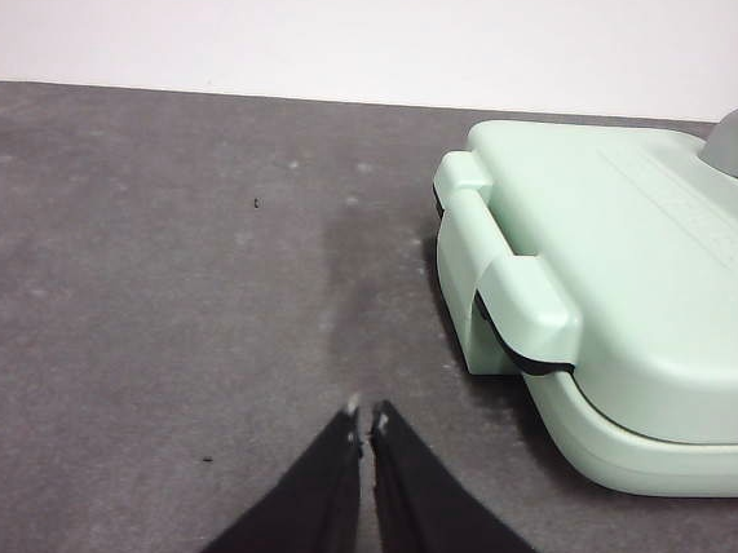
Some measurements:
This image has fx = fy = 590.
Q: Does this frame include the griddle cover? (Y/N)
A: Y
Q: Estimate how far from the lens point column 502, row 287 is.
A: 25 cm
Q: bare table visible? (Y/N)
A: Y
